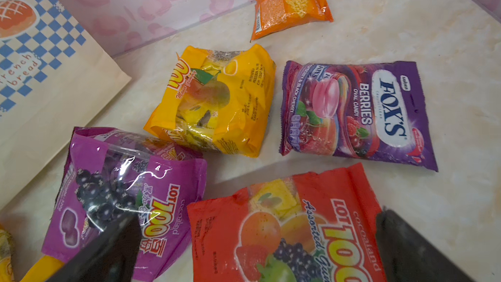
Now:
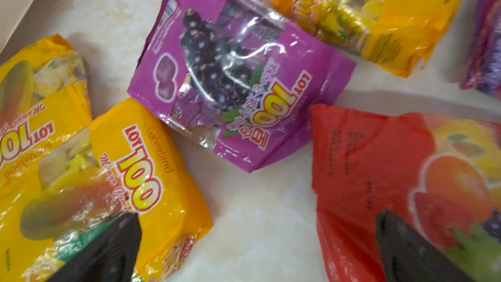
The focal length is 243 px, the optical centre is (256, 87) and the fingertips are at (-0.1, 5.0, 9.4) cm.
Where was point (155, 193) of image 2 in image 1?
out of view
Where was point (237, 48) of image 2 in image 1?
[120, 185]
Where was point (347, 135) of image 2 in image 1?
[205, 221]
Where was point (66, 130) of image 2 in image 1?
out of view
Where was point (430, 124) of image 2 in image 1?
[251, 192]
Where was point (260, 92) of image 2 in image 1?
[145, 211]
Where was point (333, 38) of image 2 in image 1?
[199, 147]
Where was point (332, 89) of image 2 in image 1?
[201, 187]
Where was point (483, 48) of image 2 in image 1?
[286, 124]
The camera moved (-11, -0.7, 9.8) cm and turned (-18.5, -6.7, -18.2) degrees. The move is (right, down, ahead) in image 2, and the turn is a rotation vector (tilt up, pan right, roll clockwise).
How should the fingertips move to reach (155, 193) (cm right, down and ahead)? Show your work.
Same point in image 1: out of view, so can't triangulate
Depth ≈ 18.6 cm
Right of the camera ≈ -7.7 cm
Down from the camera ≈ 7.6 cm
Offset = (right, down, depth) - fingertips = (-7.7, 7.6, 18.6) - (-0.1, 5.0, 9.4) = (-7.6, 2.6, 9.2) cm
Would the fingertips close on that exact spot? no
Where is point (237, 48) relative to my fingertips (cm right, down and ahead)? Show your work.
Same point in image 1: (120, 185)
Lens distortion: small
Corrected for the turn = (120, 185) rotated by (18.5, 6.7, 18.2) degrees = (151, 62)
Disparity in x = 151 - 237 = -86 px
Pixels from centre = 151 - 256 = -105 px
Depth = (focal length × move right - pixels from centre × move ahead) / disparity = (243 × (-11) - (-105) × 9.8) / (-86) = (-2673 - (-1029)) / (-86) = -1644 / (-86) = 19.1 cm
Right of the camera ≈ -1.5 cm
Down from the camera ≈ -2.8 cm
Offset = (right, down, depth) - fingertips = (-1.5, -2.8, 19.1) - (-0.1, 5.0, 9.4) = (-1.4, -7.8, 9.7) cm
Would the fingertips close on that exact spot? no
